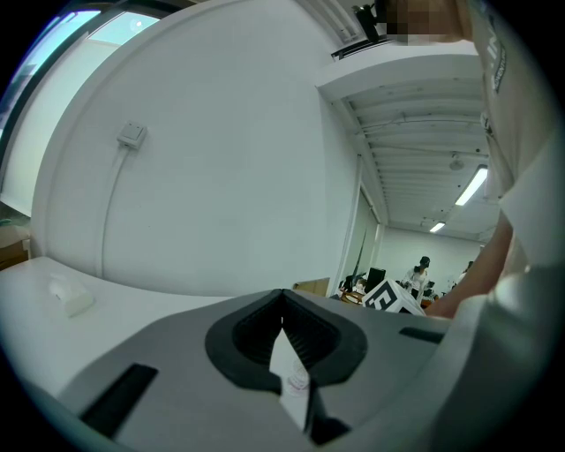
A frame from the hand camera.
the depth at the spot at pixel [395, 205]? Give it in mm.
2924 millimetres
How far is the spot at pixel [248, 213] to the spot at pixel [322, 182]? Give it in mm.
701 millimetres
Can you measure the spot at pixel [186, 224] to the spot at pixel [362, 274]? Give it in mm.
4181 millimetres
What's the distance from my viewpoint to the spot at pixel [248, 213]? Give it in mm.
620 millimetres
How far into the scene is the spot at pixel [362, 274], counting from the camera? Give it in mm.
3341 millimetres
For this photo, is the spot at pixel [178, 191] or the spot at pixel [322, 182] closer to the camera?
the spot at pixel [178, 191]
